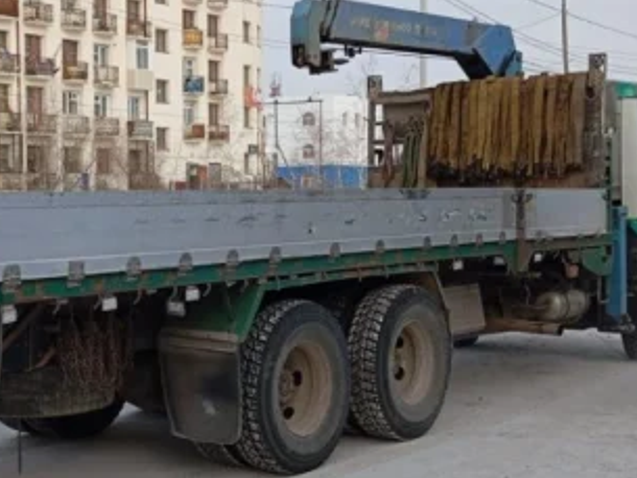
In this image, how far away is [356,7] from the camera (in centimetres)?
1198

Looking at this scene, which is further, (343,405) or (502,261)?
(502,261)

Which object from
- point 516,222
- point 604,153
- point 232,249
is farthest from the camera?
point 604,153

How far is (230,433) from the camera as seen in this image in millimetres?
7597

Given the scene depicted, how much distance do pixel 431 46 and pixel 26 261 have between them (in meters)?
7.88

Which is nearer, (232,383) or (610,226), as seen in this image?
(232,383)

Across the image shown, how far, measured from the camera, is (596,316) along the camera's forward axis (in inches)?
498

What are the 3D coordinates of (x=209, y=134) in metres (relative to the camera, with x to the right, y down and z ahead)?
(-6.20, -5.98, 71.40)

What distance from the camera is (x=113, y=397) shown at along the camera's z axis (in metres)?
7.77

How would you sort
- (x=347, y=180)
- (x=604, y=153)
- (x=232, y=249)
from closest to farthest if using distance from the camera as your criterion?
1. (x=232, y=249)
2. (x=604, y=153)
3. (x=347, y=180)

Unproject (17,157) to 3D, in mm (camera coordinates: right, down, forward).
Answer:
(-13819, -3769, 56492)

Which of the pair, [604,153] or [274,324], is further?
[604,153]

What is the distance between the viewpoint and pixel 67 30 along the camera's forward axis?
61.0m

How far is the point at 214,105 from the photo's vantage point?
238 ft

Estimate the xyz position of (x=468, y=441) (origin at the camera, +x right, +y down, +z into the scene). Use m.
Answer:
(1.07, 1.46, 9.26)

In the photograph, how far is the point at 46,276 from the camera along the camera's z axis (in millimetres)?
5981

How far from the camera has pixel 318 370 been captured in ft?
27.4

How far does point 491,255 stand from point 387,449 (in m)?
2.06

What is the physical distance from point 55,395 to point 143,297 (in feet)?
2.53

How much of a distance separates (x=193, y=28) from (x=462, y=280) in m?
60.2

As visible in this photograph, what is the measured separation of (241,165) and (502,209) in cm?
6337

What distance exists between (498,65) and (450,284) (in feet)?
14.4

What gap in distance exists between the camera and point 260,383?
7.65 metres
